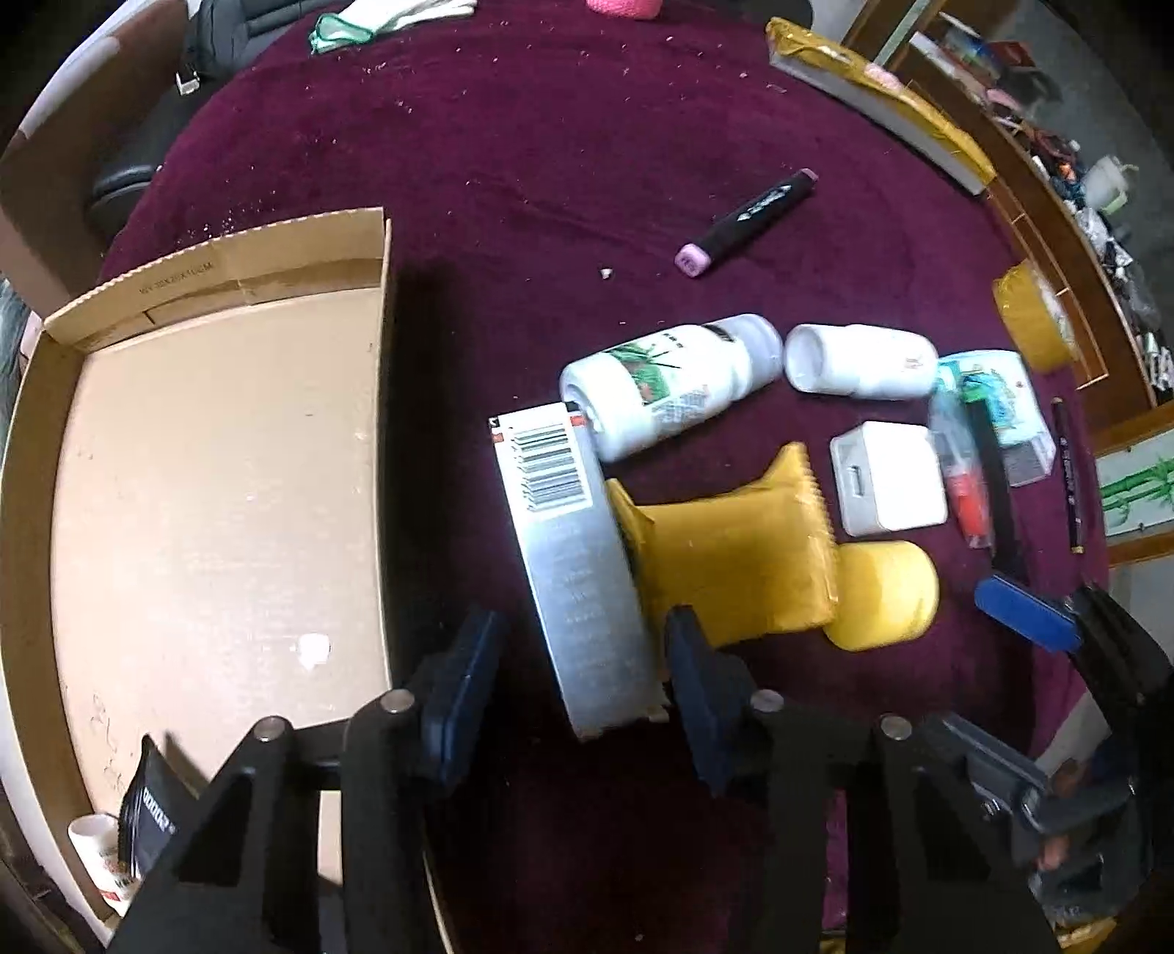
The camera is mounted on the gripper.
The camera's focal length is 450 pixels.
Q1. Any idea how wide the barcode at column 549, row 467 is (centimetres)?
A1. 1.7 cm.

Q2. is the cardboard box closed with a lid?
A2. no, it's open

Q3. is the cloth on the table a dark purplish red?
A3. yes, the table is covered in a dark maroon cloth.

Q4. Give me the range from the camera to the yellow packet at column 734, row 558. Give it in centimetres.
A4. 13.4 cm.

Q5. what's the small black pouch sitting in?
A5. the open cardboard box

Q6. Let me check the distance from the white square box at column 888, row 477 to the black marker at column 749, row 220. Give it in centimetres.
A6. 14.4 cm.

Q7. The length of the barcode at column 549, row 467 is what (centimetres)?
A7. 2.4 cm.

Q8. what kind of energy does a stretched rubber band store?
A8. elastic potential energy

